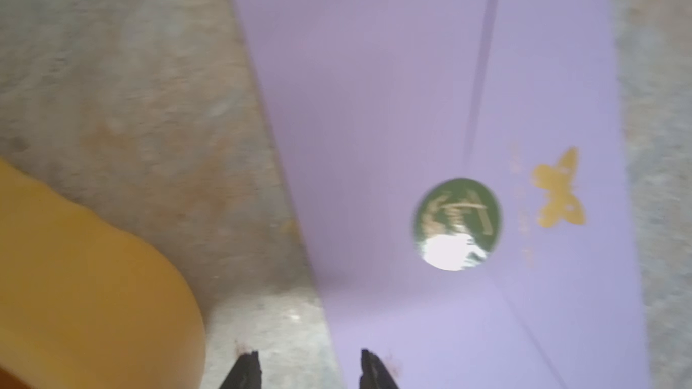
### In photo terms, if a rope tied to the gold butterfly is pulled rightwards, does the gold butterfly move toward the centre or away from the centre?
away from the centre

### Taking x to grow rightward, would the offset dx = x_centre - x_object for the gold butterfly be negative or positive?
negative

